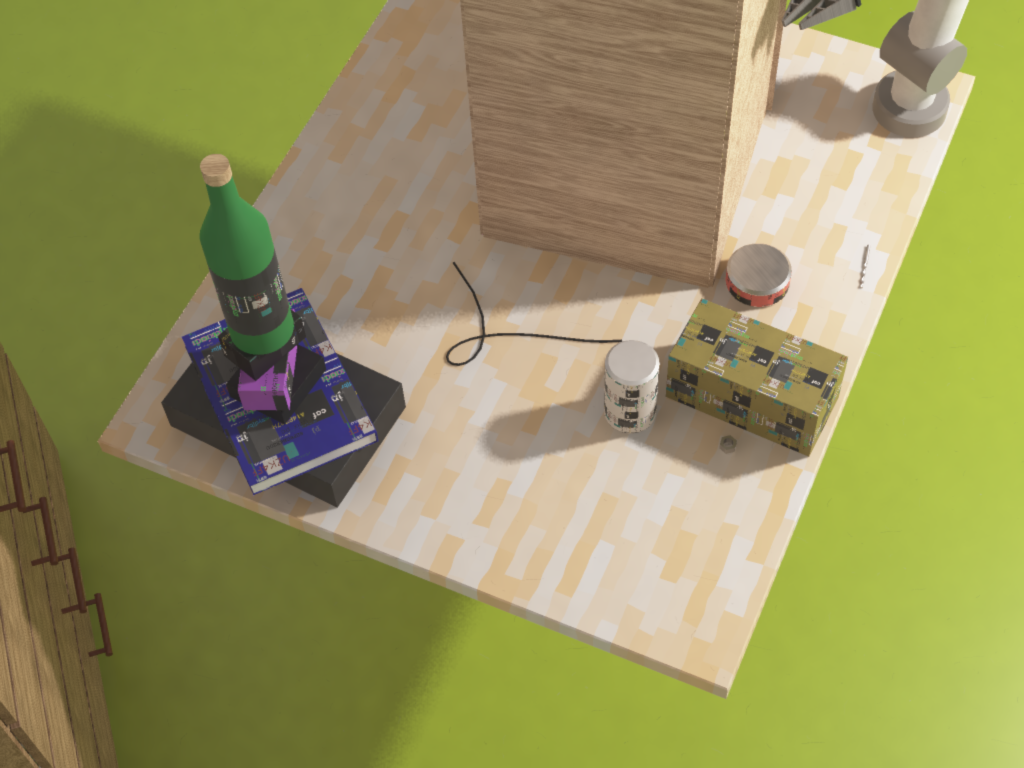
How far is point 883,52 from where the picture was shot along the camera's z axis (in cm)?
231.4

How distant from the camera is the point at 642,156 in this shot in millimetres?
2076

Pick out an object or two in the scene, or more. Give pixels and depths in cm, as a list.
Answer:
- box (755,376): 207.0 cm

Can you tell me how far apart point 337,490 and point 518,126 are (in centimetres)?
50.2

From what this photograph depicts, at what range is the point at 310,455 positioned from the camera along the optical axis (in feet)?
6.73

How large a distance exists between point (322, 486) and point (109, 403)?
999mm

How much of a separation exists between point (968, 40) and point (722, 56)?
1610 millimetres

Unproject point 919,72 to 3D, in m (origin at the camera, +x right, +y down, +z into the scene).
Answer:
(0.548, -0.419, 2.281)

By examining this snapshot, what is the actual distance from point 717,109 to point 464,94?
0.59 metres

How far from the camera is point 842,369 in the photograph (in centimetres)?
207.6

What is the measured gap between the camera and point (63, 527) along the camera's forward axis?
2713 mm

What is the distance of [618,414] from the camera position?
2.11 m

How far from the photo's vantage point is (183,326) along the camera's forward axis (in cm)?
226.1

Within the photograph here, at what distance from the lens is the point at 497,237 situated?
2312mm

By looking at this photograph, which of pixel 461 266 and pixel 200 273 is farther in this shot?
pixel 200 273

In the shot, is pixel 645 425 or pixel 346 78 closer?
pixel 645 425

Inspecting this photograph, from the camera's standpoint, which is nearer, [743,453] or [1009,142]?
[743,453]

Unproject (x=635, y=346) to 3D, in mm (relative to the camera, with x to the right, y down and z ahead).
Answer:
(151, -46, 2071)
